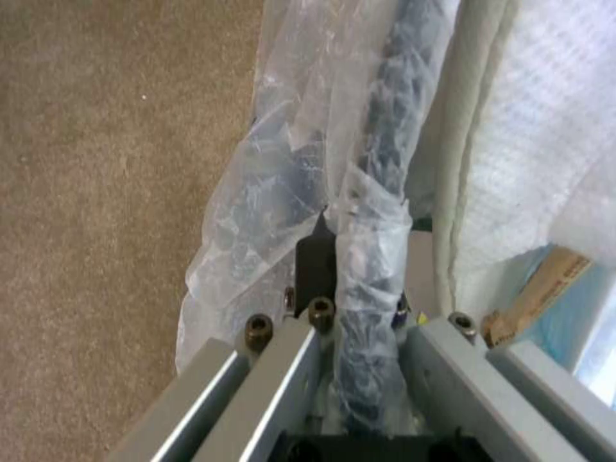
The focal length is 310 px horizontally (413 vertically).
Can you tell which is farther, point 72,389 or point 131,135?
point 131,135

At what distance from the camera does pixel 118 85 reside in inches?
17.14

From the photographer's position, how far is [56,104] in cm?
41.8

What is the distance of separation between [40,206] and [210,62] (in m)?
0.262

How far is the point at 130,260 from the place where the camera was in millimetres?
384

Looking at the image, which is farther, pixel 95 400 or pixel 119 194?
pixel 119 194

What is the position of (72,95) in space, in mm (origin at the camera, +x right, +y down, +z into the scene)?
(-322, -140, 424)

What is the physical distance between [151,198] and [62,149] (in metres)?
0.128

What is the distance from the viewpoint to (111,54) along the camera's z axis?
44.5 centimetres

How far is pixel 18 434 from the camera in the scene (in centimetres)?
33.0

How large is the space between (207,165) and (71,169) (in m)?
0.172

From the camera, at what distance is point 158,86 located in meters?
0.442

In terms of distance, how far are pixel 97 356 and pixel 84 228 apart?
4.76 inches

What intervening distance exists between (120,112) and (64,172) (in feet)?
0.297

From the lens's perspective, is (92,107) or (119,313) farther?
(92,107)

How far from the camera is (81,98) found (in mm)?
425

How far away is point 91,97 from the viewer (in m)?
0.427

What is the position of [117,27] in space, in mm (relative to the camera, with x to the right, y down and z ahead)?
(-281, -226, 457)

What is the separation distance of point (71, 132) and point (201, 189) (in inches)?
7.22

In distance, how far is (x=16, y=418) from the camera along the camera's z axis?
1.093 feet

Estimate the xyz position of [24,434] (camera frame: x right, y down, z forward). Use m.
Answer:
(-0.303, 0.163, 0.331)
